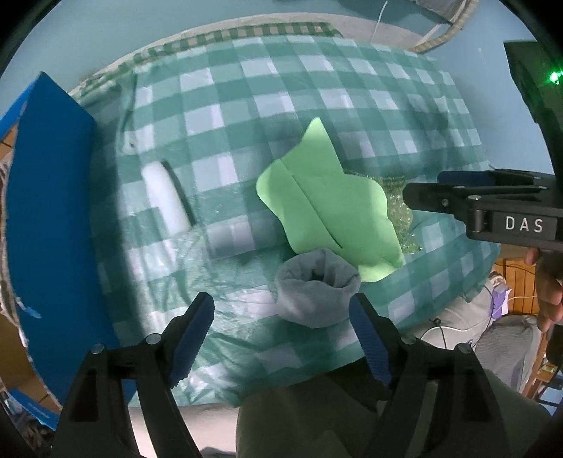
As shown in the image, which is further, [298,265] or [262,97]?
[262,97]

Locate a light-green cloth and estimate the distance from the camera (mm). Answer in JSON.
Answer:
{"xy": [327, 208], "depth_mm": 167}

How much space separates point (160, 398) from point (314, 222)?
0.149 m

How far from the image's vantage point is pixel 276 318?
0.172 m

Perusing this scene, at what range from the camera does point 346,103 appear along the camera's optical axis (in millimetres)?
187

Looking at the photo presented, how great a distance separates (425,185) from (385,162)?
9.7 centimetres

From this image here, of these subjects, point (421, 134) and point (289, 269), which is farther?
point (421, 134)

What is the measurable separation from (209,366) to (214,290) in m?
0.073

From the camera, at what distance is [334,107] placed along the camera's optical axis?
185 millimetres

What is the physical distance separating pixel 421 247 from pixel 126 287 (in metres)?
0.293

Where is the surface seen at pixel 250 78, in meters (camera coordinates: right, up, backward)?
(-0.030, 0.160, -0.174)

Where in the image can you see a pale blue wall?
(105,28)

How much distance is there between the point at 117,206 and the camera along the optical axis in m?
0.154

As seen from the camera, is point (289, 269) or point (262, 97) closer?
point (289, 269)

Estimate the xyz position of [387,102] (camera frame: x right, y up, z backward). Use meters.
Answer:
(0.126, 0.158, -0.195)

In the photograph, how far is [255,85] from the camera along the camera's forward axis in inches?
6.89

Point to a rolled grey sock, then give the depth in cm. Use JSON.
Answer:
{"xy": [316, 292], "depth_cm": 14.0}

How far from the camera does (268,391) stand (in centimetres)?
16.9

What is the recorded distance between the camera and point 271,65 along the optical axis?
0.178 metres

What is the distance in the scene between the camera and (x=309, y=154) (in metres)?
0.170
